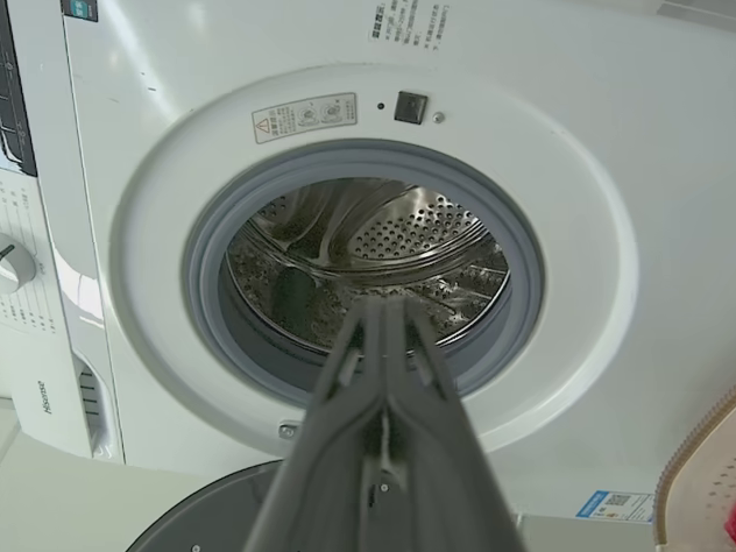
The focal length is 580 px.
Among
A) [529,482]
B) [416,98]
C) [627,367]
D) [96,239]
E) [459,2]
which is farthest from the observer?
[529,482]

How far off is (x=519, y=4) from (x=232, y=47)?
0.188 m

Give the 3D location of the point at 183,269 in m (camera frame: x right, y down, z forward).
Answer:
(-0.168, -0.006, 0.522)

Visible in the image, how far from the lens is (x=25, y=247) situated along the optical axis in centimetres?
50.8

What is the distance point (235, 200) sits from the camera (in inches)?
18.79

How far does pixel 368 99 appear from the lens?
42.3 cm

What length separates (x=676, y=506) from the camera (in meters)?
0.576

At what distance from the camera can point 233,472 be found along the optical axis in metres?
0.695

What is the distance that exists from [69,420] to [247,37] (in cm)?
50.2

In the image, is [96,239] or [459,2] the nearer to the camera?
[459,2]

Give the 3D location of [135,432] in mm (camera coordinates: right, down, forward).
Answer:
(-269, 180, 661)

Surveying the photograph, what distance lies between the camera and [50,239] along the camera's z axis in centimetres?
49.5

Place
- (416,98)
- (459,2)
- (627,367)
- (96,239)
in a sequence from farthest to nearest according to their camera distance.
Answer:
(627,367)
(96,239)
(416,98)
(459,2)

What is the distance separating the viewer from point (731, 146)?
16.62 inches

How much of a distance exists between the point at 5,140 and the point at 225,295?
23.2cm

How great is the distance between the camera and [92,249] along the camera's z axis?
0.495 meters

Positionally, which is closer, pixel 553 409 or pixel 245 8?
pixel 245 8

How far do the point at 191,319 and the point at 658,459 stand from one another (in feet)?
1.816

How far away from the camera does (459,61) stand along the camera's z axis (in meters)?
0.385

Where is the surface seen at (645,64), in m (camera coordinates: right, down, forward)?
(0.187, -0.143, 0.386)

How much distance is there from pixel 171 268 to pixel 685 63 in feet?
1.435

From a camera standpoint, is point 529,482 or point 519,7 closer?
point 519,7

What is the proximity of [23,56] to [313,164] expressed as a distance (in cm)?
21.1
